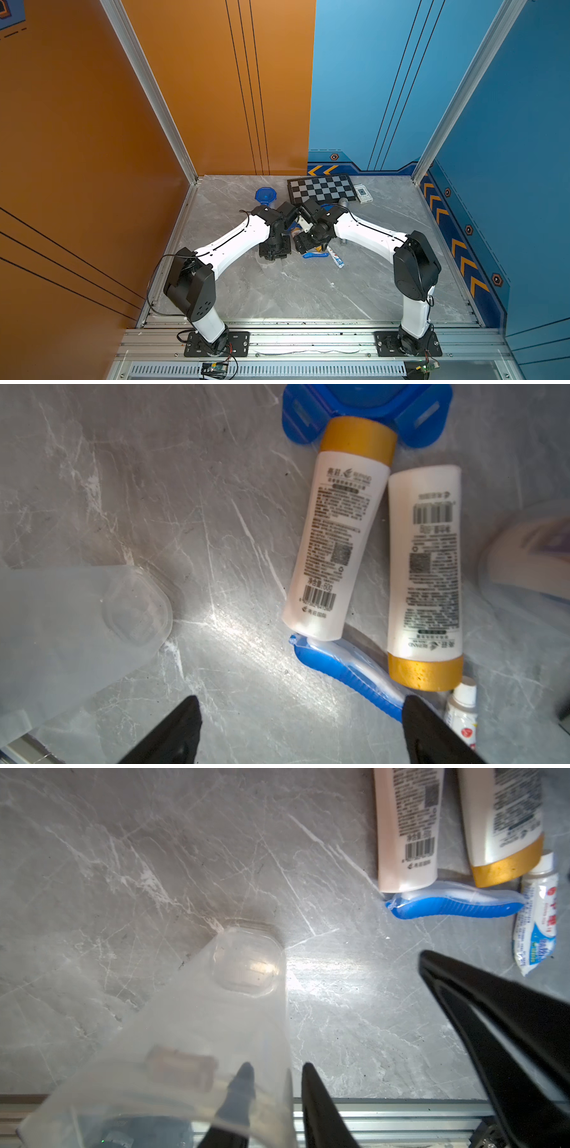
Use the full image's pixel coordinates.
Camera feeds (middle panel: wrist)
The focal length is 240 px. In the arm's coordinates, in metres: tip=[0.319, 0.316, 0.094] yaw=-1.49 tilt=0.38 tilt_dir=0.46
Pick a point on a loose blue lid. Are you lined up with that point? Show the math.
Loose blue lid: at (367, 391)
Where the gripper would land: (316, 643)
Gap right in the image ≈ 0.026 m
Gap up in the image ≈ 0.141 m
Image right, in the arm's axes = (cos(yaw), sin(yaw)) = (cos(-1.49), sin(-1.49)) = (0.081, -0.997)
Image up, in the arm's axes = (-sin(yaw), cos(yaw)) = (0.997, 0.081)
Move = gap right × image right + gap up × image up = 0.026 × (0.081, -0.997) + 0.141 × (0.997, 0.081) = (0.143, -0.015) m
New position = tip + move = (0.319, 0.316) + (0.143, -0.015) = (0.462, 0.301) m
Distance to move = √(0.143² + (-0.015)²) = 0.144 m
Lined up (within 0.02 m)? 0.144 ≥ 0.02, so no
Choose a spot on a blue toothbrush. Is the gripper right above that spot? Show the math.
Blue toothbrush: at (352, 678)
Where the gripper would land: (316, 643)
Gap right in the image ≈ 0.023 m
Gap up in the image ≈ -0.020 m
Image right, in the arm's axes = (cos(yaw), sin(yaw)) = (cos(-1.49), sin(-1.49)) = (0.081, -0.997)
Image up, in the arm's axes = (-sin(yaw), cos(yaw)) = (0.997, 0.081)
Move = gap right × image right + gap up × image up = 0.023 × (0.081, -0.997) + (-0.020) × (0.997, 0.081) = (-0.018, -0.025) m
New position = tip + move = (0.319, 0.316) + (-0.018, -0.025) = (0.301, 0.291) m
Distance to move = √((-0.018)² + (-0.025)²) = 0.031 m
Lined up (within 0.02 m)? 0.031 ≥ 0.02, so no
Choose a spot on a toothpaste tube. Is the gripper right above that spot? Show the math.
Toothpaste tube: at (462, 715)
Where the gripper would land: (316, 643)
Gap right in the image ≈ 0.089 m
Gap up in the image ≈ -0.036 m
Image right, in the arm's axes = (cos(yaw), sin(yaw)) = (cos(-1.49), sin(-1.49)) = (0.081, -0.997)
Image up, in the arm's axes = (-sin(yaw), cos(yaw)) = (0.997, 0.081)
Move = gap right × image right + gap up × image up = 0.089 × (0.081, -0.997) + (-0.036) × (0.997, 0.081) = (-0.029, -0.092) m
New position = tip + move = (0.319, 0.316) + (-0.029, -0.092) = (0.290, 0.224) m
Distance to move = √((-0.029)² + (-0.092)²) = 0.096 m
Lined up (within 0.02 m)? 0.096 ≥ 0.02, so no
